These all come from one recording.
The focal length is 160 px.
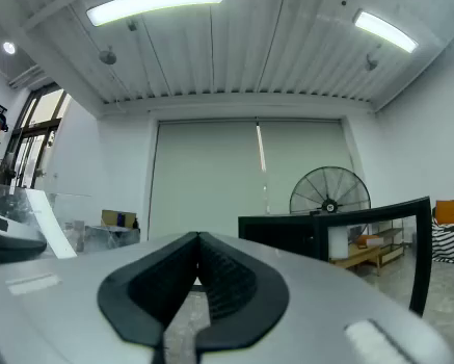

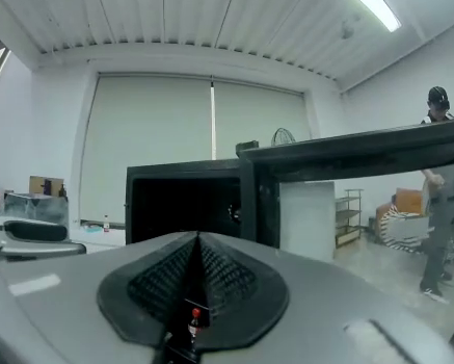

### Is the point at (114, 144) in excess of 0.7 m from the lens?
yes

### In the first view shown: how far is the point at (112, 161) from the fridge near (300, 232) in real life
2.67 m

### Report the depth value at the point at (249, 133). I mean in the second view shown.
2.21 m

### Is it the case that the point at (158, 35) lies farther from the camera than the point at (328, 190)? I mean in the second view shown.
yes

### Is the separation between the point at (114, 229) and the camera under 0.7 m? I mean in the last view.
no

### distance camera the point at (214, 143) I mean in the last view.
2.05 m

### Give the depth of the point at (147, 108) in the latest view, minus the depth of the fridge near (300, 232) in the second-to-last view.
1.11 m

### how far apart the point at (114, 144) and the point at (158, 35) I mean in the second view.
1.60 m

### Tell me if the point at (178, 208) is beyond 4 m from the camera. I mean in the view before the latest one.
no

